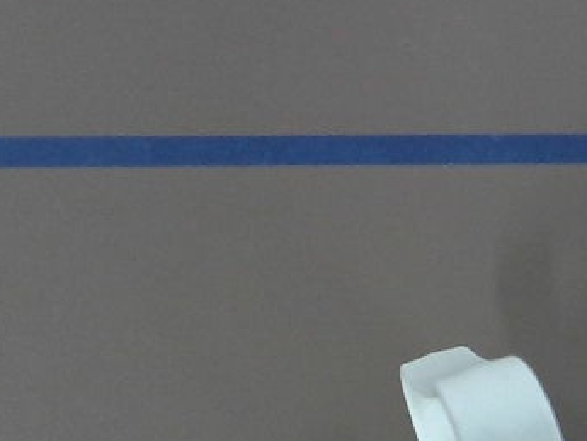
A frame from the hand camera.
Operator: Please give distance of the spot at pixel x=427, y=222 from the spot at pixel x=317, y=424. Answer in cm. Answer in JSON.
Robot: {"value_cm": 7.5}
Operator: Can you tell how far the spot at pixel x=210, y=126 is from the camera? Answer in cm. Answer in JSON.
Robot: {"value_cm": 26.0}
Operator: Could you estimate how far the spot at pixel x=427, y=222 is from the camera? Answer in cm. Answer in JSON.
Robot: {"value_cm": 25.4}
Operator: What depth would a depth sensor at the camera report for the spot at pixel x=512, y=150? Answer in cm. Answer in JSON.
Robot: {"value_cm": 25.4}
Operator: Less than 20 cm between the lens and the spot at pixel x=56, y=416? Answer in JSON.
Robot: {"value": false}
